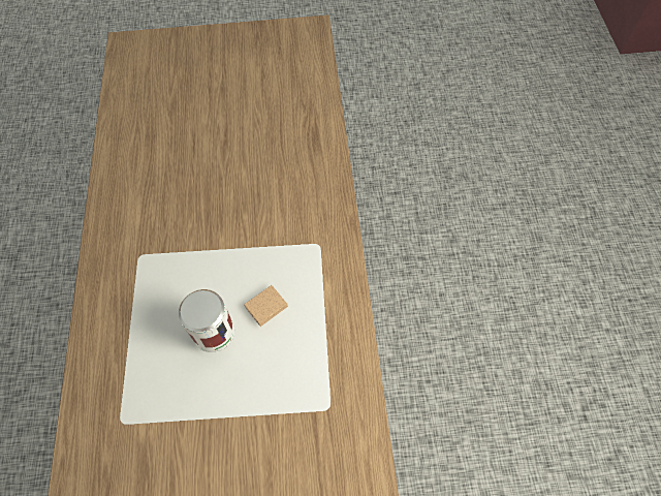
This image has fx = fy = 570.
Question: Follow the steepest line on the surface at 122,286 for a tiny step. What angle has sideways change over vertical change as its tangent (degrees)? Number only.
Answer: 90

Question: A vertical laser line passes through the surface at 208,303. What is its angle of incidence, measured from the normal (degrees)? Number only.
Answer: 0

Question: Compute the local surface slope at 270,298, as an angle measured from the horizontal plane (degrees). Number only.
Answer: 0

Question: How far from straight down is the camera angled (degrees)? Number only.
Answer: 29

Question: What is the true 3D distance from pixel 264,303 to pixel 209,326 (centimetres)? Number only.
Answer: 14

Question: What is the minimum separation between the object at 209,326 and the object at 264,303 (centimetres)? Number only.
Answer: 3

